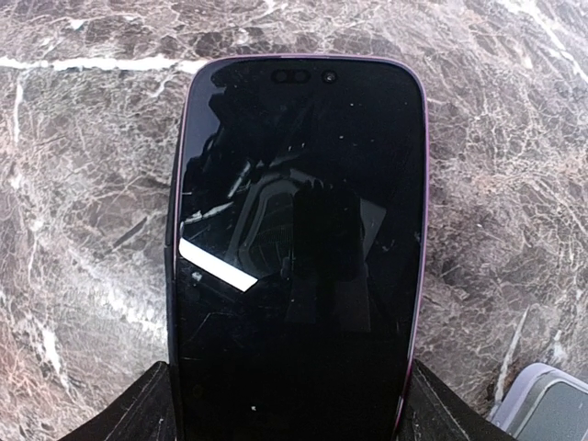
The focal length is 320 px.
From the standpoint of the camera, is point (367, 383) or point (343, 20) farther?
point (343, 20)

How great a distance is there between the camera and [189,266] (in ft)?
0.273

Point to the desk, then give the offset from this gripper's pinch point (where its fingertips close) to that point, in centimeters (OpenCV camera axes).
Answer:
(92, 138), offset (-7.7, -8.5, 1.3)

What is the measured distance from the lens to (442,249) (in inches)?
4.21

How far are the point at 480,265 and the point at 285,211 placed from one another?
3.30 inches

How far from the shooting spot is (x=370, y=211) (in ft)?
0.257

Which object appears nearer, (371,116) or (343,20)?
(371,116)

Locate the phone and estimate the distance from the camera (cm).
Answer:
(299, 248), 8.0 cm

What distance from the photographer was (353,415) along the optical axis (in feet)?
0.262

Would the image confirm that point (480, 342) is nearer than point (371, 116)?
No

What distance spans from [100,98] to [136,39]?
0.031m

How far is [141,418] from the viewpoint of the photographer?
0.061 metres

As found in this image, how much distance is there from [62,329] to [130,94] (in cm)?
9.8

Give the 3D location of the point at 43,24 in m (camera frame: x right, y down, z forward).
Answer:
(-0.130, -0.106, 0.111)

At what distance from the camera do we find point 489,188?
0.110m

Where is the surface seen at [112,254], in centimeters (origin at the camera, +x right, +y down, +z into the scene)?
(-6.3, 1.2, 10.3)

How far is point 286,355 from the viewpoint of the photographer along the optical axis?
0.081 m

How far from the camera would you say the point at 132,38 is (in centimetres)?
11.1
